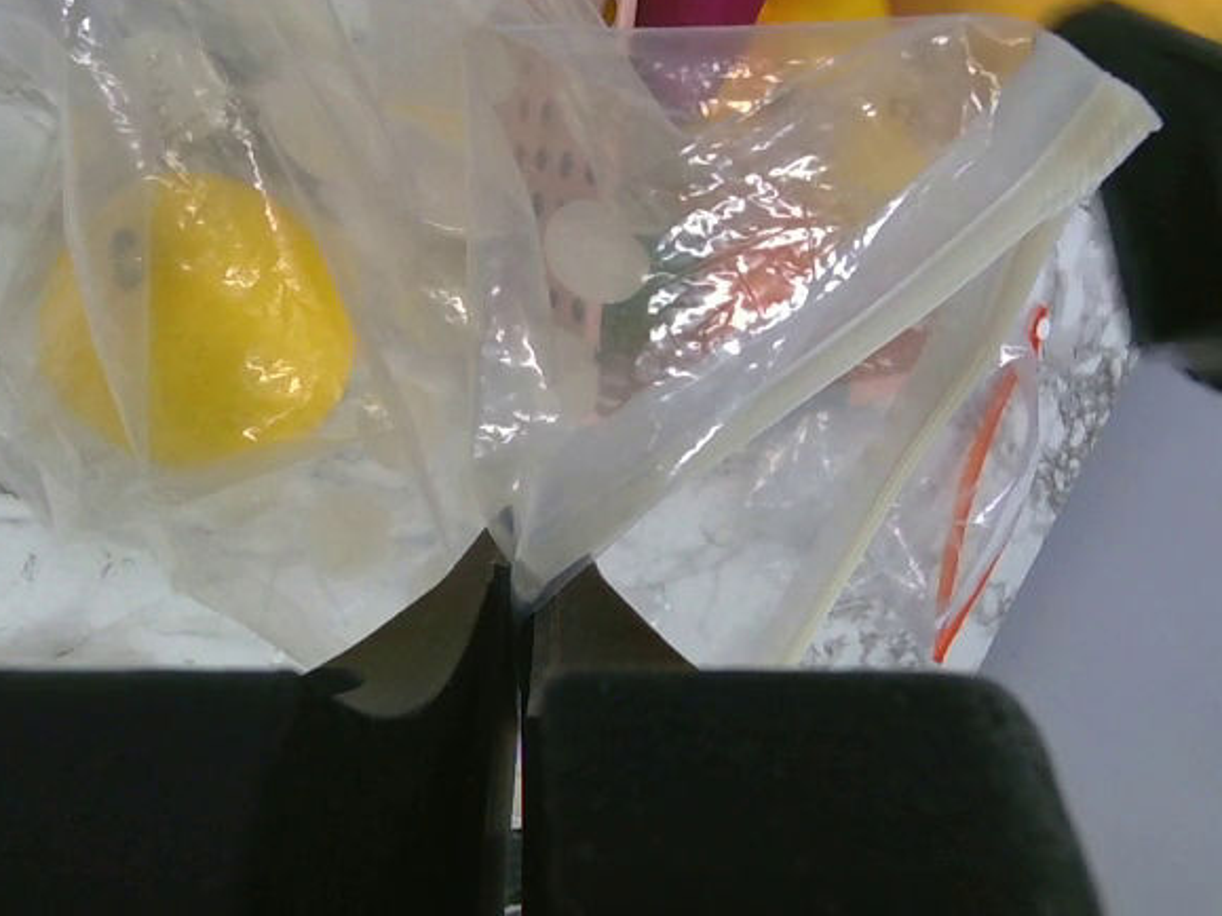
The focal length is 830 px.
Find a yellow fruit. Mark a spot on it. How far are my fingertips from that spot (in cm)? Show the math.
Where the fingertips would meet: pixel (531, 523), depth: about 14.9 cm
Yellow fruit: pixel (222, 326), depth: about 23.0 cm
Ahead = object depth - fingertip depth = 23.0 - 14.9 = 8.1 cm
Right of the fingertips: about -9.0 cm
Down from the fingertips: about -4.5 cm
Total distance = sqrt(ahead^2 + right^2 + down^2) = sqrt(8.1^2 + (-9.0)^2 + (-4.5)^2) = 12.9 cm
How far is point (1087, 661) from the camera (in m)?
0.756
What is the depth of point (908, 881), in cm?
2.9
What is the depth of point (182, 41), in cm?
24.0
